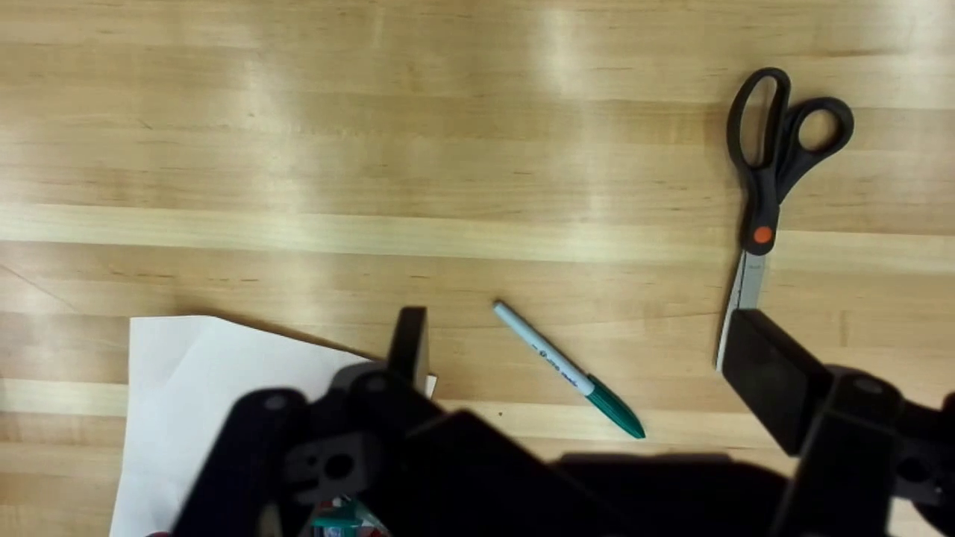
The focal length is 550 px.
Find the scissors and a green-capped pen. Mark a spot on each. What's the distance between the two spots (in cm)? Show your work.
Scissors: pixel (761, 201), depth ~ 34.3 cm
Green-capped pen: pixel (552, 358), depth ~ 37.6 cm
Difference in the image plane ~ 16.3 cm
Depth difference = 37.6 - 34.3 = 3.3 cm
Distance = sqrt(difference in the image plane**2 + depth difference**2) = sqrt(16.3**2 + 3.3**2) = 16.6 cm
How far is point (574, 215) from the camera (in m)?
0.36
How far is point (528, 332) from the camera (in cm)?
37.4
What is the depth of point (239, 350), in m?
0.39
